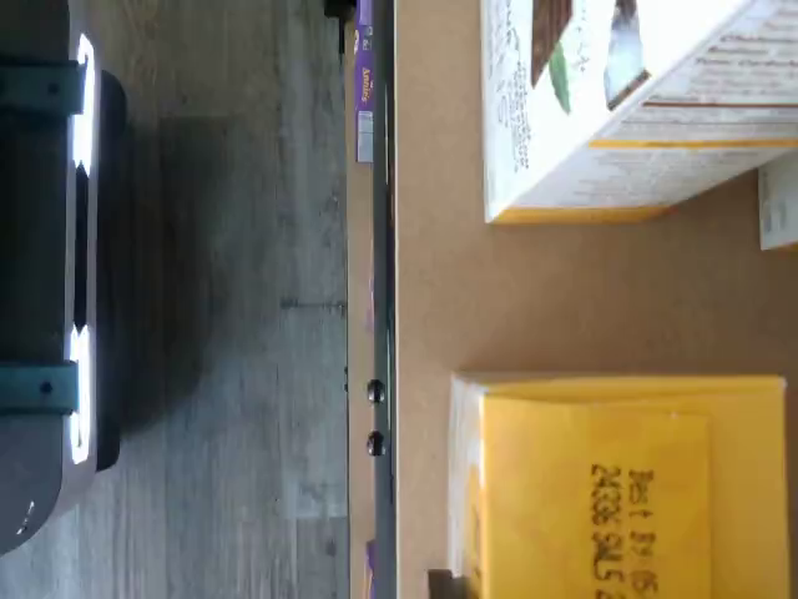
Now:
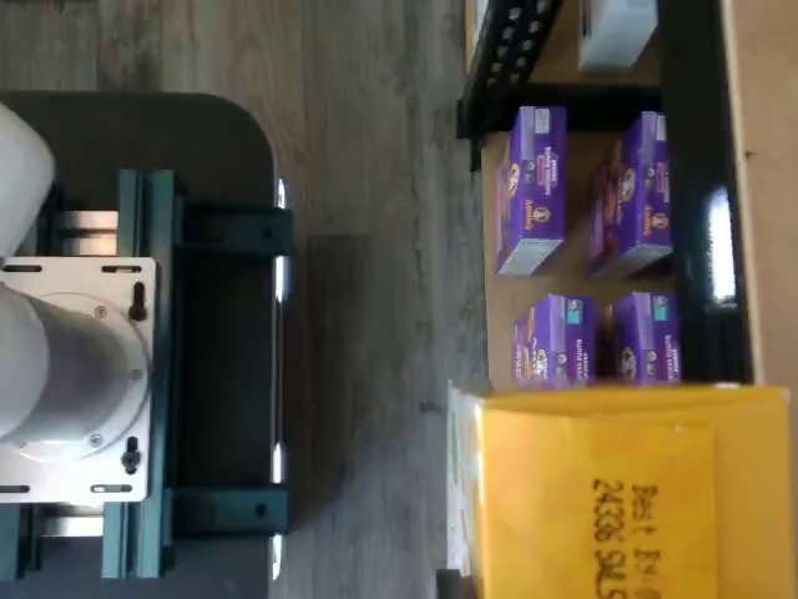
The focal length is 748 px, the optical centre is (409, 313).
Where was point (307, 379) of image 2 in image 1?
[159, 273]
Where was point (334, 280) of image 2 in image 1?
[189, 167]
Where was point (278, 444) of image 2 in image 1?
[84, 326]
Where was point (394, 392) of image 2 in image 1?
[254, 287]
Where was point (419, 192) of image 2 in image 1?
[283, 75]
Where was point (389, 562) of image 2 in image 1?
[246, 459]
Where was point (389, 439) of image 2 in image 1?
[248, 336]
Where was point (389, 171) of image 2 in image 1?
[250, 50]
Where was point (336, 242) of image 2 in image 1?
[190, 126]
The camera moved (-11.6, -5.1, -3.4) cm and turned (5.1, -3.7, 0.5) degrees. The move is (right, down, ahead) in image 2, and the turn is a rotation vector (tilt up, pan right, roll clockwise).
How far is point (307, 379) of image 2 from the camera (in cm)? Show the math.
Match in image 1: (159, 273)
Lens distortion: small
Without the rotation = (159, 273) rotated by (-5.1, 3.7, -0.5) degrees = (212, 342)
Shift in x = 212 - 307 = -95 px
Pixels from centre = 212 - 409 = -197 px
Depth = (focal length × move right - pixels from centre × move ahead) / shift = (748 × (-11.6) - (-197) × (-3.4)) / (-95) = (-8676.8 - 669.8) / (-95) = -9346.6 / (-95) = 98.4 cm
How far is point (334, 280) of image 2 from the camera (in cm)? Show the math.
Match in image 1: (189, 167)
Lens distortion: small
Without the rotation = (189, 167) rotated by (-5.1, 3.7, -0.5) degrees = (242, 239)
Shift in x = 242 - 334 = -92 px
Pixels from centre = 242 - 409 = -167 px
Depth = (focal length × move right - pixels from centre × move ahead) / shift = (748 × (-11.6) - (-167) × (-3.4)) / (-92) = (-8676.8 - 567.8) / (-92) = -9244.6 / (-92) = 100.5 cm
